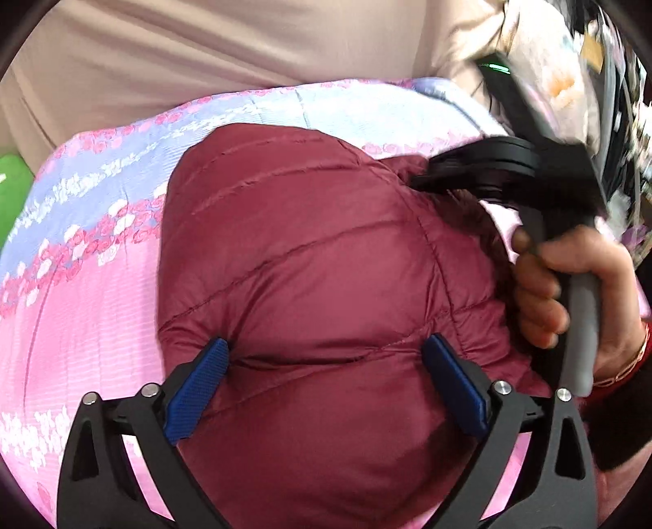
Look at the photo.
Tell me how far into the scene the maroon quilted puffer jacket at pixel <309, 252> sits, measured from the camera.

4.5 inches.

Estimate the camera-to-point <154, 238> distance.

9.3 inches.

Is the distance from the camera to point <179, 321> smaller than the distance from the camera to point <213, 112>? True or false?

True.

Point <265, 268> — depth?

4.5 inches.

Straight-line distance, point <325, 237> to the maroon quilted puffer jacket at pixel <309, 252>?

0.5 inches.

